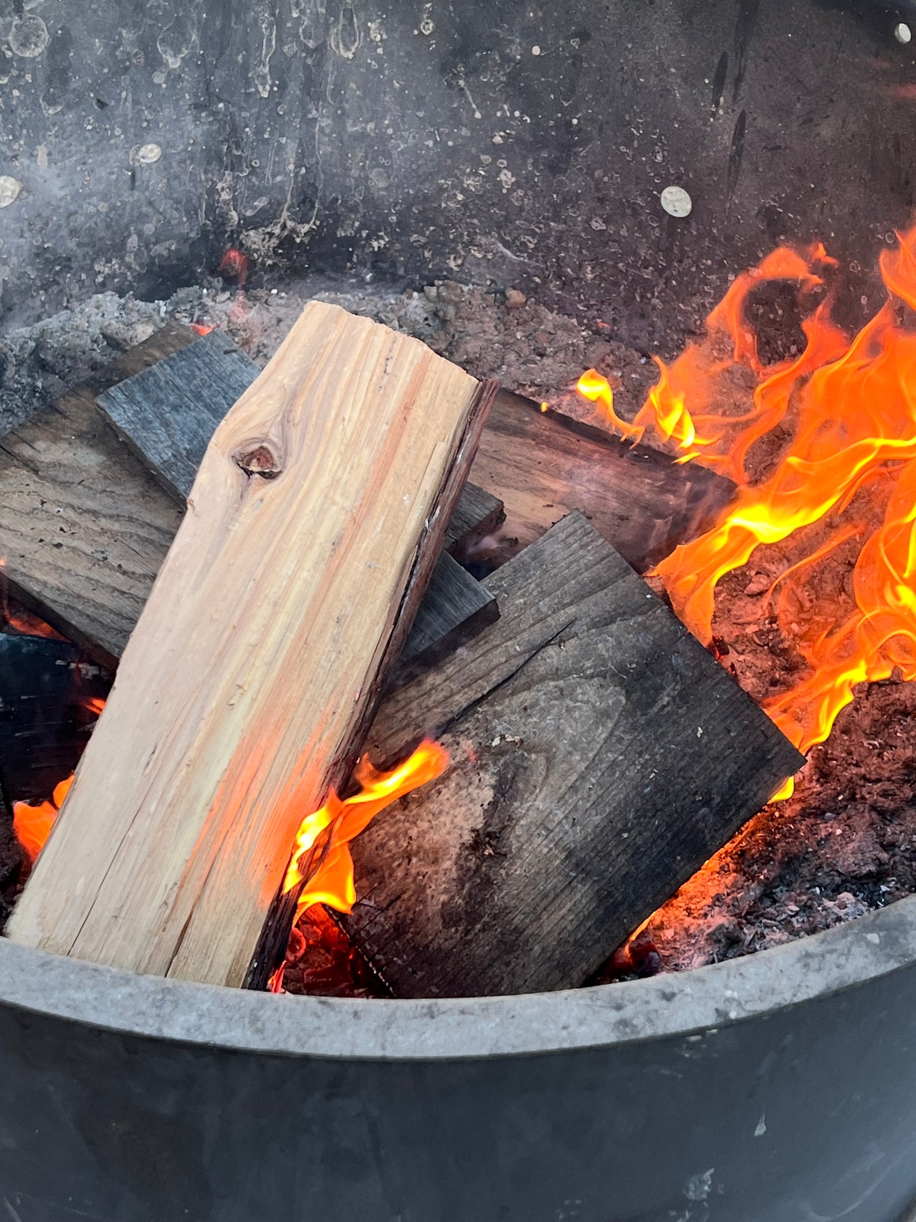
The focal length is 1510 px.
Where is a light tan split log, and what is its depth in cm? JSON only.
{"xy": [258, 649], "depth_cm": 76.1}
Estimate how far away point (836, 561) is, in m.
1.09
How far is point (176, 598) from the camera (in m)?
0.77
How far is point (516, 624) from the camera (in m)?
0.89
